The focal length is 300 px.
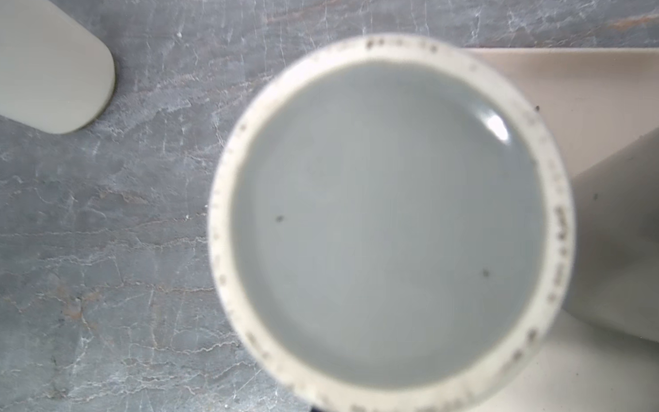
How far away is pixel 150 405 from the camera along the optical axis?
8.15 inches

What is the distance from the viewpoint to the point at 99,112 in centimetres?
26.9

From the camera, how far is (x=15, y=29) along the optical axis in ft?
0.691

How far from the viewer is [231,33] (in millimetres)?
254

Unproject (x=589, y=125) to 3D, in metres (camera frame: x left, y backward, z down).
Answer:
(-0.154, -0.162, -0.045)

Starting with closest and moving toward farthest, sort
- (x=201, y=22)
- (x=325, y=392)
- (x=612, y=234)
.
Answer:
(x=325, y=392) → (x=612, y=234) → (x=201, y=22)

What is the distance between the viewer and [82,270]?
24.4 centimetres

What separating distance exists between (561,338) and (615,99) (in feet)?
0.444

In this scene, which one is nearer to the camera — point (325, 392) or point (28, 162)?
point (325, 392)

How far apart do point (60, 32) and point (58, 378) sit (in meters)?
0.223

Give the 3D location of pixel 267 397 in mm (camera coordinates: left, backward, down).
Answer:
(37, -187, 109)

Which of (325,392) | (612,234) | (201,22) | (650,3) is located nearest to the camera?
(325,392)

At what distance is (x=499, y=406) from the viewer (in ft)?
0.485

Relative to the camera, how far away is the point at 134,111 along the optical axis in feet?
0.866

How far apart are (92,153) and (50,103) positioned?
0.126ft

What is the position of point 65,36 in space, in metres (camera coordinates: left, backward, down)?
(0.181, -0.236, -0.110)

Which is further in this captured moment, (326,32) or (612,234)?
(326,32)

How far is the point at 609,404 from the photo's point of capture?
134 millimetres

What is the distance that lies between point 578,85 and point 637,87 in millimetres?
32

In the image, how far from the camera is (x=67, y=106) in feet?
0.818

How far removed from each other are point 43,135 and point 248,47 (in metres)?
0.190

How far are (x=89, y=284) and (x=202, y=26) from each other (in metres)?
0.205

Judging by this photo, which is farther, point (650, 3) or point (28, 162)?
point (28, 162)
